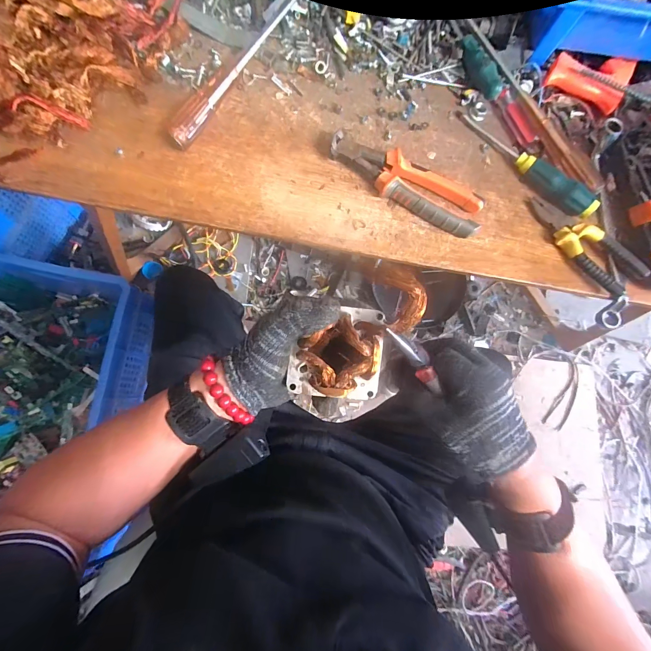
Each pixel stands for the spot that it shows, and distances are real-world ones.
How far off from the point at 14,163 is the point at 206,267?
702mm

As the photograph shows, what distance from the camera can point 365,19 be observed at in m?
0.413

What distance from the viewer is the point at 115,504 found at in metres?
0.271

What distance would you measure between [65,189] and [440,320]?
1.024 m

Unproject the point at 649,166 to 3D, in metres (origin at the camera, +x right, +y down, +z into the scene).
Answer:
(0.419, -0.206, 0.418)

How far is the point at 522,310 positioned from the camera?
1195mm

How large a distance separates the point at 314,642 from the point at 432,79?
1.883ft

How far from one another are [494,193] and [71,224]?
1.159 m

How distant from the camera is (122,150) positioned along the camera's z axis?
35.3cm

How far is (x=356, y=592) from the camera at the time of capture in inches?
8.96

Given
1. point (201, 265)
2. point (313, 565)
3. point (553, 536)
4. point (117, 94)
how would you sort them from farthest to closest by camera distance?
1. point (201, 265)
2. point (117, 94)
3. point (553, 536)
4. point (313, 565)

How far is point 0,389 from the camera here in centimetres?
65.8

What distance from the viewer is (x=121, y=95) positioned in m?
0.361

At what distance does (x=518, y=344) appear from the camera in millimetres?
1169

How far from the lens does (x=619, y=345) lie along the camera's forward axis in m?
1.251

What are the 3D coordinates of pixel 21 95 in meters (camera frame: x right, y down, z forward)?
(-0.303, -0.228, 0.313)

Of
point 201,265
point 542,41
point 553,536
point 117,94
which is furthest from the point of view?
point 201,265

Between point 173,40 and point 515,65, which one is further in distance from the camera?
point 515,65

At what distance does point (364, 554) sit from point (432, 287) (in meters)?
0.958

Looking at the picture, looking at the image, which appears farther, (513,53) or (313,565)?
(513,53)

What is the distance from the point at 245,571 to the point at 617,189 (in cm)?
58.5

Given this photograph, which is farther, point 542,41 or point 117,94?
point 542,41

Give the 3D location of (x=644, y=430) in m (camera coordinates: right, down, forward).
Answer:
(1.187, 0.390, 1.206)
